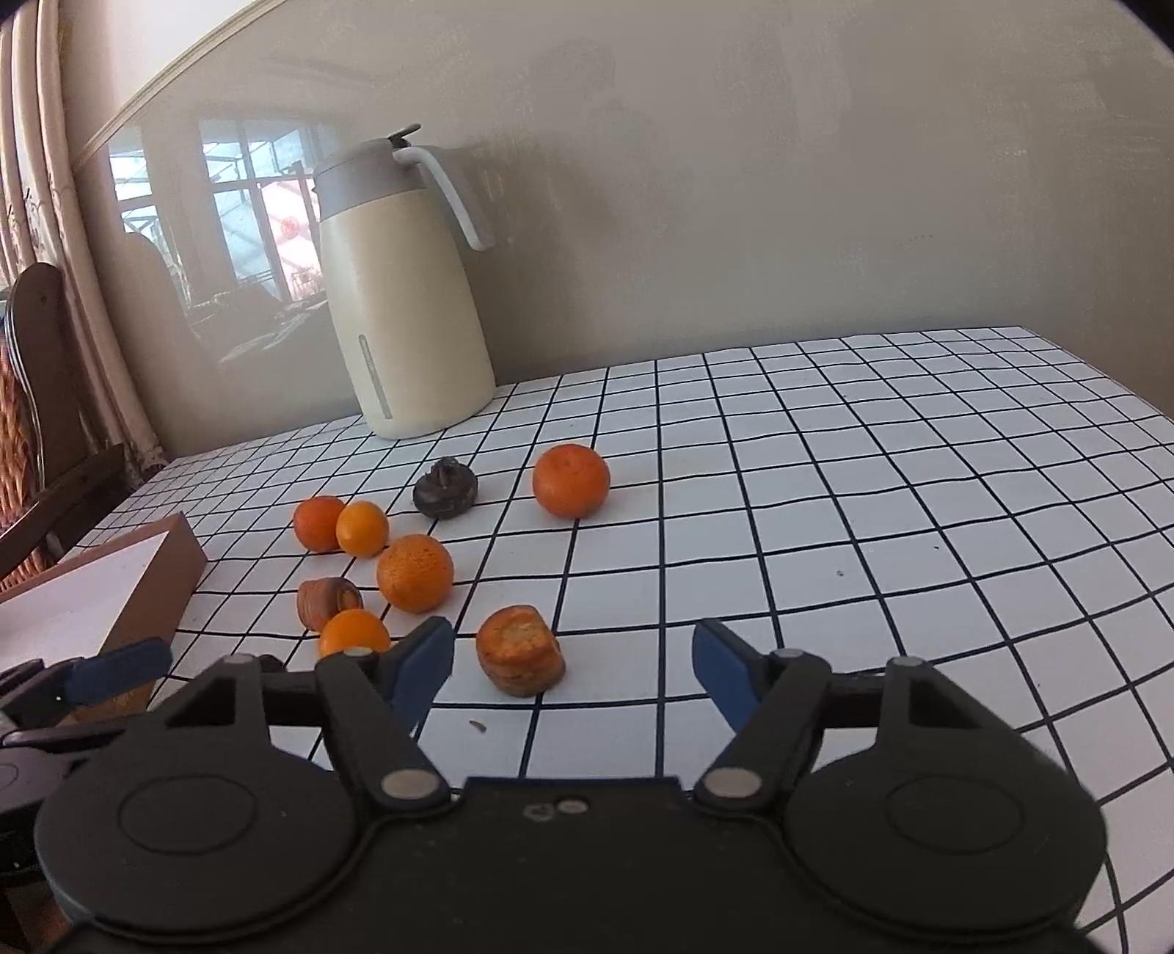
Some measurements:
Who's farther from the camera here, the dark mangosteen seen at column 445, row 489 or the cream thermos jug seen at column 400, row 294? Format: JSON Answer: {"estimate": "cream thermos jug"}
